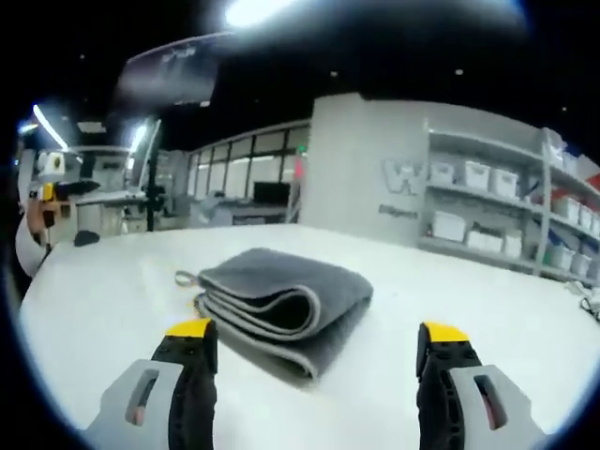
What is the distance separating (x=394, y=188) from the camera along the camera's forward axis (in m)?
2.390

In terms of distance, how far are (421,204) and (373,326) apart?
5.838 feet

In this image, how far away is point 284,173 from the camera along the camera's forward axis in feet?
12.652

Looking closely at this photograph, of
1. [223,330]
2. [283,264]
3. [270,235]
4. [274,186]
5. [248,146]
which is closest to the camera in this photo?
[223,330]

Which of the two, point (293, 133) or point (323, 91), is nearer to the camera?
point (323, 91)

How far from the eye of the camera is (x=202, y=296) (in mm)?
206

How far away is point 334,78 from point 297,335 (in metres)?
2.934

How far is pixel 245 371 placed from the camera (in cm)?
13.4

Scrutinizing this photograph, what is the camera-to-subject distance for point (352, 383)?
0.134 m

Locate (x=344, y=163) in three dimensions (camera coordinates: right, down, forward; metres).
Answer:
(0.447, -0.972, 2.639)

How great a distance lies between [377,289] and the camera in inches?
13.76

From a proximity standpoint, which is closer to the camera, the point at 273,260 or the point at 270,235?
the point at 273,260

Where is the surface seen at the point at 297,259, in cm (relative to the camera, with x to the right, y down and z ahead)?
(-2.1, 3.7, 28.3)

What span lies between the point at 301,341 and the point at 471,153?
8.632 feet

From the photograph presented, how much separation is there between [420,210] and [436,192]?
0.719 m

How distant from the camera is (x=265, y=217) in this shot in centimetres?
259.0

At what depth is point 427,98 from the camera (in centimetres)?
195.0

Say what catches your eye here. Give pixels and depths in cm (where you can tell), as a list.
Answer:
- towel [281, 298]: 15.8 cm
- small loop tag [183, 277]
